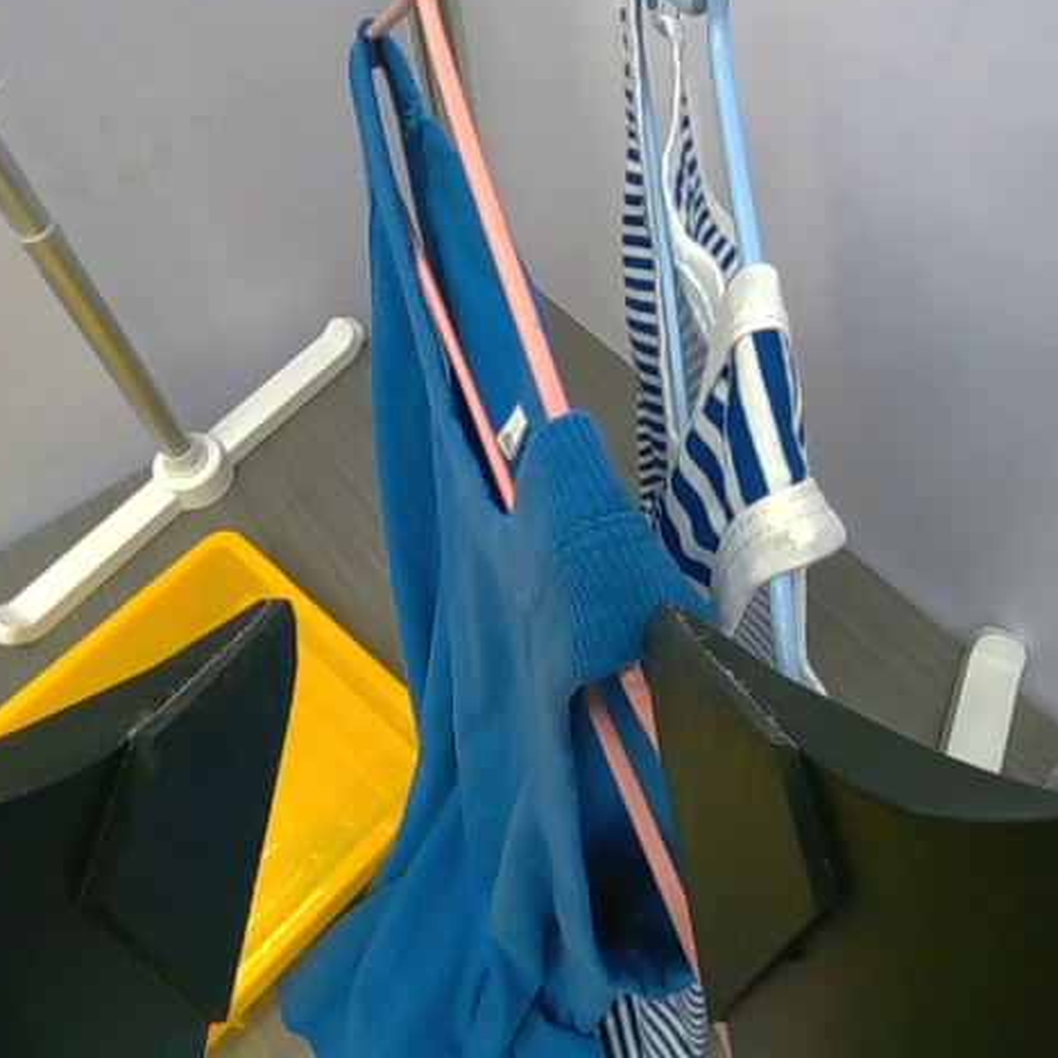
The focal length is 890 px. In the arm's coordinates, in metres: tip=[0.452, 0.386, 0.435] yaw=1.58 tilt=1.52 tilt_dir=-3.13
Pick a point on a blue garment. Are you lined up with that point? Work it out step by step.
Blue garment: pixel (508, 920)
Going straight down, the gripper lands at: (548, 975)
Error right in the image ≈ -0.014 m
Error up in the image ≈ 0.010 m
Image right, in the arm's axes = (cos(yaw), sin(yaw)) = (cos(1.58), sin(1.58)) = (-0.009, 1.000)
Image up, in the arm's axes = (-sin(yaw), cos(yaw)) = (-1.000, -0.009)
Move = error right × image right + error up × image up = -0.014 × (-0.009, 1.000) + 0.010 × (-1.000, -0.009) = (-0.010, -0.014) m
Goal = tip + move = (0.452, 0.386) + (-0.010, -0.014) = (0.442, 0.372) m
Length of the move = √((-0.010)² + (-0.014)²) = 0.017 m
Lined up (within 0.02 m)? 0.017 < 0.02, so yes
